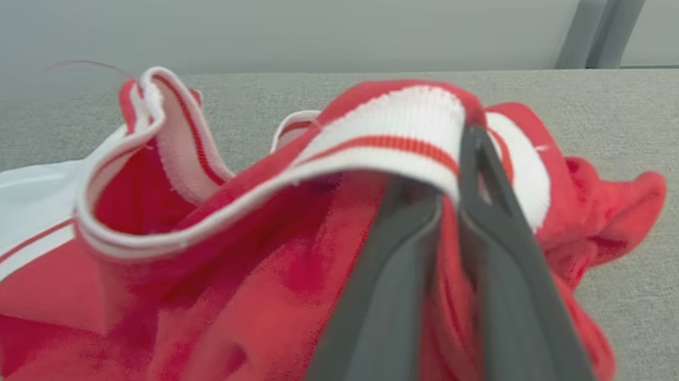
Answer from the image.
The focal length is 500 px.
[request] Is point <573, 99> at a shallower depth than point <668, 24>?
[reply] yes
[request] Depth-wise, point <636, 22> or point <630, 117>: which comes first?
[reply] point <630, 117>
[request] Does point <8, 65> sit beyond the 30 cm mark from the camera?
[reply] yes
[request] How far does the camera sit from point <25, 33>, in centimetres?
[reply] about 59.8 cm
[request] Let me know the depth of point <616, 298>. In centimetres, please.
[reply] about 23.0 cm
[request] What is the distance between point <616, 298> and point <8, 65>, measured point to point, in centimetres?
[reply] about 68.7 cm
